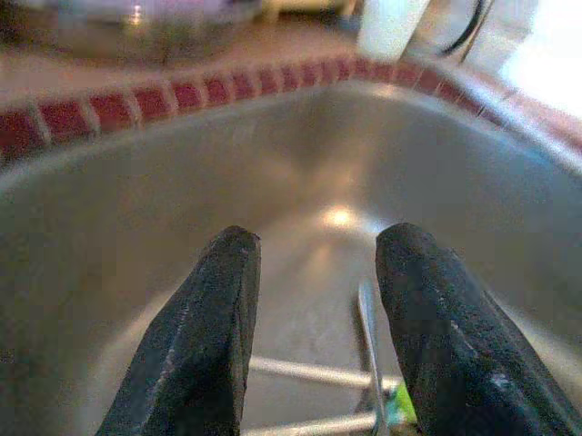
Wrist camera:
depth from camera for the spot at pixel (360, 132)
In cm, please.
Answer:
The spot at pixel (360, 132) lies at roughly 29.8 cm from the camera.
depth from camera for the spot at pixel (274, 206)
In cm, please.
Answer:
The spot at pixel (274, 206) lies at roughly 30.8 cm from the camera.
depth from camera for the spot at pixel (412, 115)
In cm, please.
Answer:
The spot at pixel (412, 115) lies at roughly 28.6 cm from the camera.
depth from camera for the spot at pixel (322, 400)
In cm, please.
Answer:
The spot at pixel (322, 400) lies at roughly 24.5 cm from the camera.
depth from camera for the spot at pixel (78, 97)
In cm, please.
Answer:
The spot at pixel (78, 97) lies at roughly 16.8 cm from the camera.
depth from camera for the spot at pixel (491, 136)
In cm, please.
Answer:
The spot at pixel (491, 136) lies at roughly 26.1 cm from the camera.
